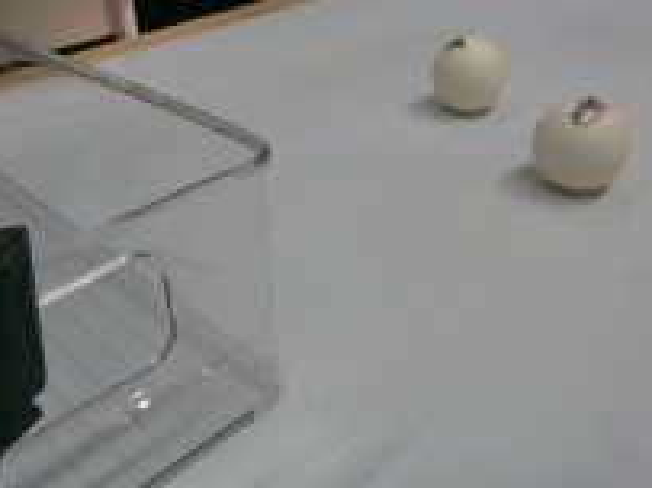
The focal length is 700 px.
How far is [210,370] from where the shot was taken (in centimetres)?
18.1

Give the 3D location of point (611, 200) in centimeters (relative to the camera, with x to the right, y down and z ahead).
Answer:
(12.2, -1.9, 29.8)

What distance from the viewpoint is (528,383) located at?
0.688 ft

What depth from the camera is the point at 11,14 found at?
1623 millimetres

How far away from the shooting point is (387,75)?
1.444 ft

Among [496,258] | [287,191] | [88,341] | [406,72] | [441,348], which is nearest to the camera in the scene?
[88,341]

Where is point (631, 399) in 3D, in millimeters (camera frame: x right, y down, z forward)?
(89, 45, 204)

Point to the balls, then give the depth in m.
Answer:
(582, 142), 0.282 m

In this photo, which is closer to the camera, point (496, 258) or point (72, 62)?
point (72, 62)

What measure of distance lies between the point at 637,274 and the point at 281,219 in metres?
0.14

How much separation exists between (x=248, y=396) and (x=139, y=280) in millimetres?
49

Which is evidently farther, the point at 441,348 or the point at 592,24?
the point at 592,24

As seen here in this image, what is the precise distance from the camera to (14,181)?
32.3 cm

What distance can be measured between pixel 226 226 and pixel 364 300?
0.09 metres

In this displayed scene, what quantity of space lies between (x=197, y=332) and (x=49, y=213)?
160 mm

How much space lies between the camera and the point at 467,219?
11.36 inches

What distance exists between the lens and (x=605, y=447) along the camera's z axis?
0.19m

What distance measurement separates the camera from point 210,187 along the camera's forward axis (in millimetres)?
155
